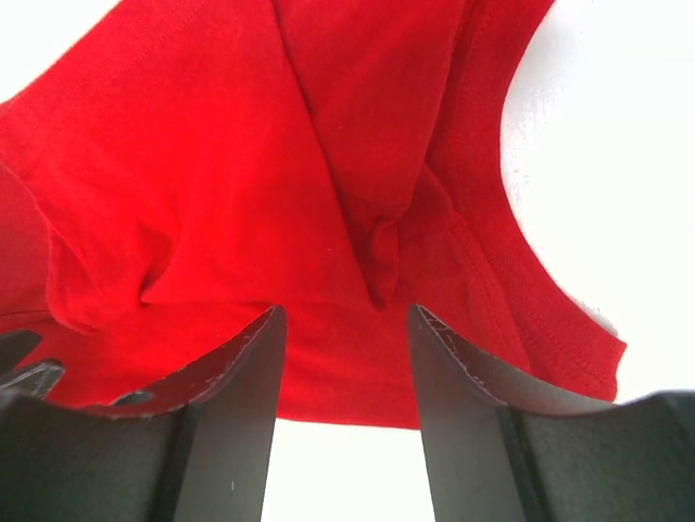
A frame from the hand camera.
> Where along the depth axis is the surface at (156, 358), counting from the camera? (Unit: cm) Round it.
roughly 24 cm
> The surface at (475, 364) and the surface at (294, 154): which one is nearer to the camera?
the surface at (475, 364)
> how far away is the surface at (369, 71) from the camera in this shot
(Unit: cm) Round it.
roughly 14 cm
> Out of the surface at (437, 445) and the surface at (124, 272), which is closer in?
the surface at (437, 445)
> how far away is the surface at (405, 500) from the camera in this shot
(Unit: cm) Round it.
roughly 22 cm
